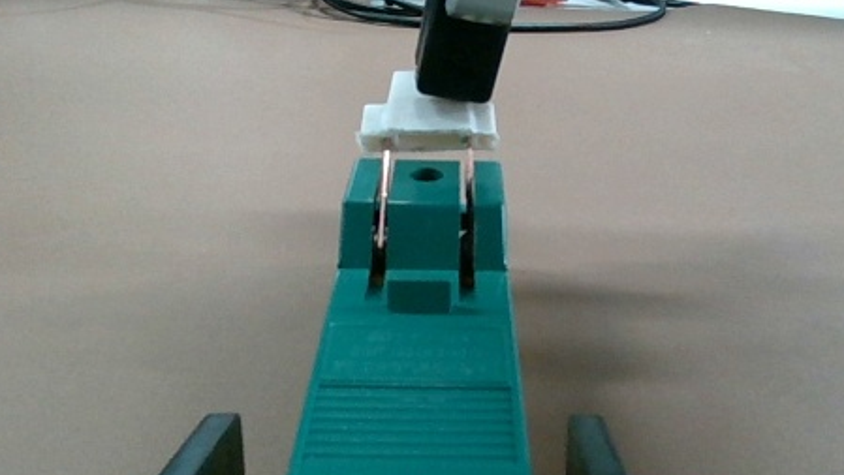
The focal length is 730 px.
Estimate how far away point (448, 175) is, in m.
0.192
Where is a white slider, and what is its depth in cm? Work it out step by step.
Position in the image: (414, 121)
Opposite edges: (362, 113), (492, 109)
Apparent size = √((492 - 362)² + (113 - 109)²) = 130 px
Physical size ≈ 3.8 cm
Distance = focal length × physical size / apparent size = 730 × 3.8 / 130 = 21.3 cm
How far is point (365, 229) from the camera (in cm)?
17.9
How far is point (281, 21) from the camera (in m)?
0.530
